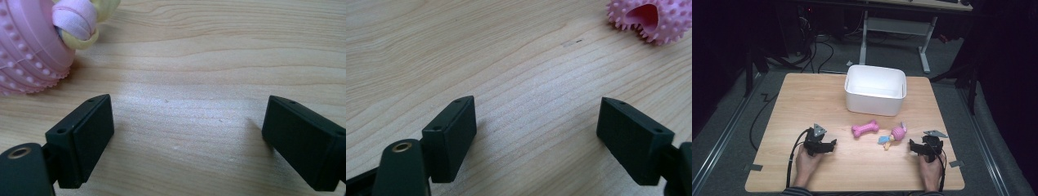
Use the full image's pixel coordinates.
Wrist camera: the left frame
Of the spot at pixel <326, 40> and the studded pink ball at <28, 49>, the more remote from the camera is the spot at pixel <326, 40>.
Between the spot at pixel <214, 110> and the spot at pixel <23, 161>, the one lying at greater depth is the spot at pixel <214, 110>.
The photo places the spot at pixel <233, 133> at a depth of 3.8 in.
